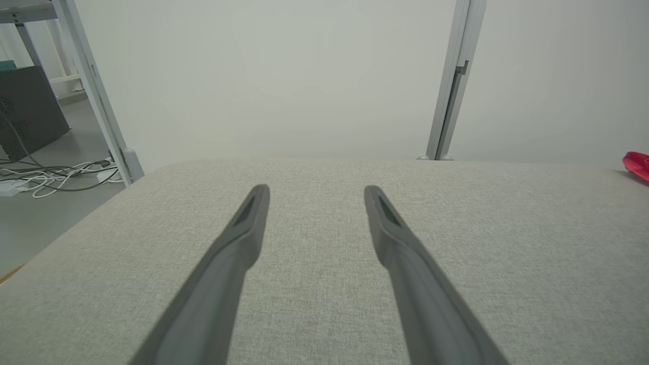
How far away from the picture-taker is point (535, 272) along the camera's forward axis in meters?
0.220

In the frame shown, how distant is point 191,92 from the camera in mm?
728

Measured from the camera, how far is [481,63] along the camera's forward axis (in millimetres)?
618

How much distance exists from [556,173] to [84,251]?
2.119ft

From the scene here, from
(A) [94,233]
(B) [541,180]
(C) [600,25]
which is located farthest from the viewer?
(C) [600,25]

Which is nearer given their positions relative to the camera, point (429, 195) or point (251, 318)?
point (251, 318)

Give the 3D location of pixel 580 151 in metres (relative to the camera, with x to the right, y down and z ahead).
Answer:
(0.737, -0.059, 0.695)

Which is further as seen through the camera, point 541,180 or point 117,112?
point 117,112

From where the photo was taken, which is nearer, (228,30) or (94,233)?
(94,233)

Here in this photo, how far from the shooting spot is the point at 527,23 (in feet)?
1.851

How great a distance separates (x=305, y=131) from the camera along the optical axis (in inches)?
29.39

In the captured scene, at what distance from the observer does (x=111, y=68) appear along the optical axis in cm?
71.7

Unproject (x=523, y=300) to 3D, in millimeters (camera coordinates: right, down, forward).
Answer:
(163, 106, 198)

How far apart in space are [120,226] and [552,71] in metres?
0.935

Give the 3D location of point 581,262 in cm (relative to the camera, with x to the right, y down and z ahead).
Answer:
(24.4, 8.6, 22.6)

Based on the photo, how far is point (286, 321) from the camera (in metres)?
0.193

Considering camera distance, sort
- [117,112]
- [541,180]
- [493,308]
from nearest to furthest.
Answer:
[493,308] < [541,180] < [117,112]

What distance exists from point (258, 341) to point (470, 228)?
236 mm

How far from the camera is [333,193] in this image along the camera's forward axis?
1.131 feet

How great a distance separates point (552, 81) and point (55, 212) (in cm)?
180.9

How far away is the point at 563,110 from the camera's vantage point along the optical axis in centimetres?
64.9

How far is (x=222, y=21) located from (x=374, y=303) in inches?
28.04

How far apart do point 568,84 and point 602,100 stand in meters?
0.111
